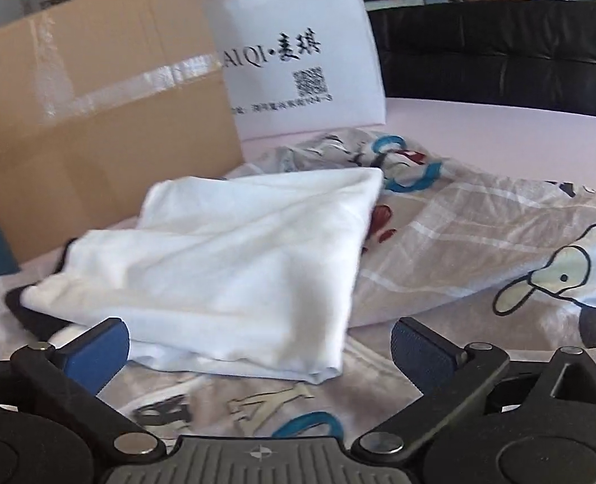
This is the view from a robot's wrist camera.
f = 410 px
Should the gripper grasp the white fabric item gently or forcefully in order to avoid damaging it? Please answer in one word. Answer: Gently
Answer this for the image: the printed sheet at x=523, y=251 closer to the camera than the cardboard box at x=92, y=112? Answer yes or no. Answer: yes
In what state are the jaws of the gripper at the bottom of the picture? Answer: Open, with nothing held
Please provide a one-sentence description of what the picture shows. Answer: A folded white fabric item lies on a cartoon-patterned cloth in front of a brown cardboard box and a white item printed with text and a QR code, with the two jaws of a gripper visible in the foreground.
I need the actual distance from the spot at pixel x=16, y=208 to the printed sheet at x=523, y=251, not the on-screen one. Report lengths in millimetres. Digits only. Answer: 500
